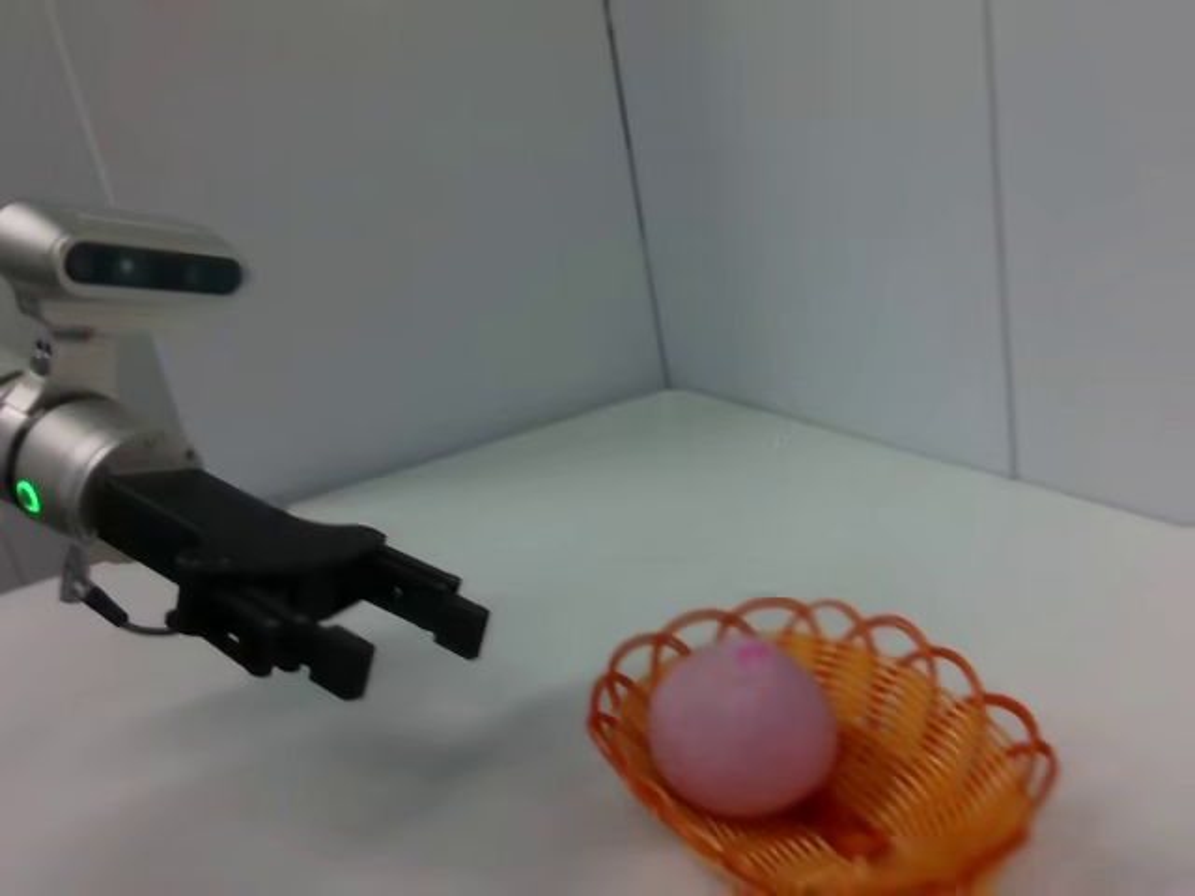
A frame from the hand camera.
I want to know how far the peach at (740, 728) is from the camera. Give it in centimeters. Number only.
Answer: 37.9
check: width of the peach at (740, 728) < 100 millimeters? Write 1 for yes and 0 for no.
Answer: 1
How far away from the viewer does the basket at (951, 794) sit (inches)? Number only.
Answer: 14.8
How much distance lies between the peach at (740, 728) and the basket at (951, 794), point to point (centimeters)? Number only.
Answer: 7.2
